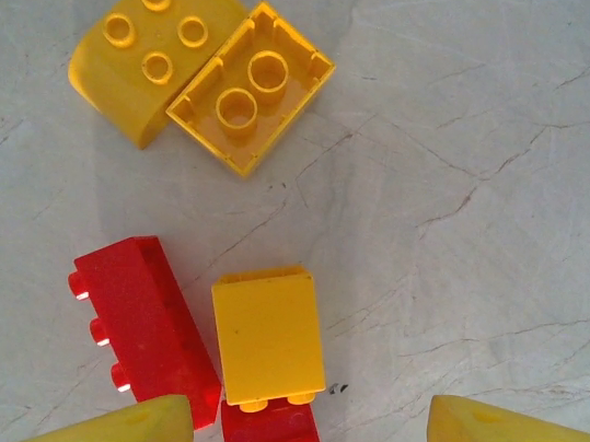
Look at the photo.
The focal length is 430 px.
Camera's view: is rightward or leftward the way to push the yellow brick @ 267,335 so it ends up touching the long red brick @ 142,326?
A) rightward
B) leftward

B

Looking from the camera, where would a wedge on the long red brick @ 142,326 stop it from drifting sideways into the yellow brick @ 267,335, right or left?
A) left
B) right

B

